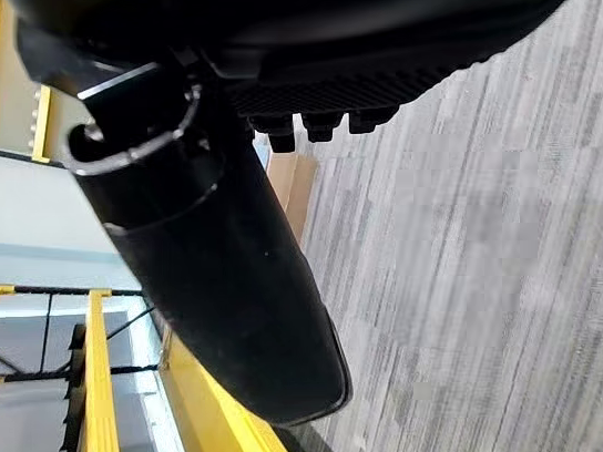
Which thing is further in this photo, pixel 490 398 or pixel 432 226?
pixel 432 226

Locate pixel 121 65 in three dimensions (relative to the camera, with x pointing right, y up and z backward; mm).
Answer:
(-29, 26, -53)

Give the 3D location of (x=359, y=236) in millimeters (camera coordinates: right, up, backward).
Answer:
(171, -31, -997)

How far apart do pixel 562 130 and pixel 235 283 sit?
0.738 m

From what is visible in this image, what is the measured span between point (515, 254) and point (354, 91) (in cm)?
69.0

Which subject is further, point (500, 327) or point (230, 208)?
point (500, 327)

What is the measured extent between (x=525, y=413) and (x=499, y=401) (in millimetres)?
45

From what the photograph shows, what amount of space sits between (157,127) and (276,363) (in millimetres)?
55

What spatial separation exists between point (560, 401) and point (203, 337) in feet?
2.259

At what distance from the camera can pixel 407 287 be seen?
82.5cm

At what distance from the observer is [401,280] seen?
842 mm

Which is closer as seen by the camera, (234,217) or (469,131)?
(234,217)

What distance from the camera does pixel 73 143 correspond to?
0.187 ft

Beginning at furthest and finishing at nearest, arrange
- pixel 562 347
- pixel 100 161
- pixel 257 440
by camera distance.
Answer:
pixel 257 440
pixel 562 347
pixel 100 161

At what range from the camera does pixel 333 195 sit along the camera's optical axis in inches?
45.05

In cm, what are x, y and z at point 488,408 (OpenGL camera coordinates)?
(34.7, -34.0, -62.8)

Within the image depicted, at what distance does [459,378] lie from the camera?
2.239ft

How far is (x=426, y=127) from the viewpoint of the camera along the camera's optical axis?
0.857 m

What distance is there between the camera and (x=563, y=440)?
1.723ft

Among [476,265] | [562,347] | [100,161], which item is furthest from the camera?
[476,265]

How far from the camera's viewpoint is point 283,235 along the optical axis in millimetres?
70

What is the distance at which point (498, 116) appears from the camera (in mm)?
706
